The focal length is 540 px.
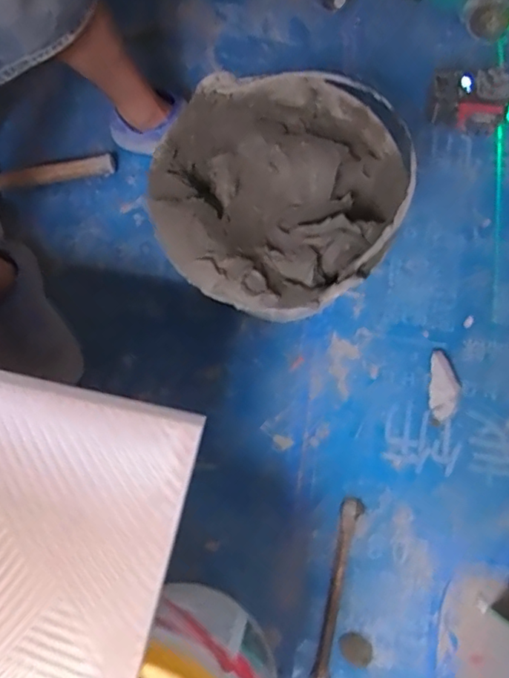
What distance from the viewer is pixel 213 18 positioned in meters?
0.942

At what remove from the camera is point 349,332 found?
0.856 metres

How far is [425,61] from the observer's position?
0.861 metres

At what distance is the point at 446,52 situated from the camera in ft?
2.870

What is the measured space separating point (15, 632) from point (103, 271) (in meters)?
0.556

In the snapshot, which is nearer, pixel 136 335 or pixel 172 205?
pixel 172 205

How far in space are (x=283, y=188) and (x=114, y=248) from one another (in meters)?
0.373

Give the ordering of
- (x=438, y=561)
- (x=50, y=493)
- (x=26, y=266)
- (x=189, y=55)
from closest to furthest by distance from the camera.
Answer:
(x=50, y=493) < (x=438, y=561) < (x=26, y=266) < (x=189, y=55)

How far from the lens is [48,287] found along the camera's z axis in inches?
35.05

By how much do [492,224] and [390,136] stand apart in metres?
0.338

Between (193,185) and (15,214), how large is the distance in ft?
1.318

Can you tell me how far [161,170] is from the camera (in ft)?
2.184

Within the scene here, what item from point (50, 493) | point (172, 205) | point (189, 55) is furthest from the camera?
point (189, 55)

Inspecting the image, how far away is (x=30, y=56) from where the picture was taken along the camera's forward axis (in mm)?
624

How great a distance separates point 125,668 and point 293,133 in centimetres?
59.3

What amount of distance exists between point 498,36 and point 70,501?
927 millimetres

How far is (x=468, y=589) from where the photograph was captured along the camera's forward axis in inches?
30.34

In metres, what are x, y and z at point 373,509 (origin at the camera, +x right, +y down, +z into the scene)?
(0.176, 0.251, 0.801)

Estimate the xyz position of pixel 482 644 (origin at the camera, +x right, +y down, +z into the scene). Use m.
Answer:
(0.317, 0.423, 0.752)

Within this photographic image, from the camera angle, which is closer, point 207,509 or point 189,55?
point 207,509

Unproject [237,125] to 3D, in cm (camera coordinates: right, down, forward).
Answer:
(-2.1, -27.1, 67.4)

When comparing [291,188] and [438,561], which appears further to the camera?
[438,561]

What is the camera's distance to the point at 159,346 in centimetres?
87.2
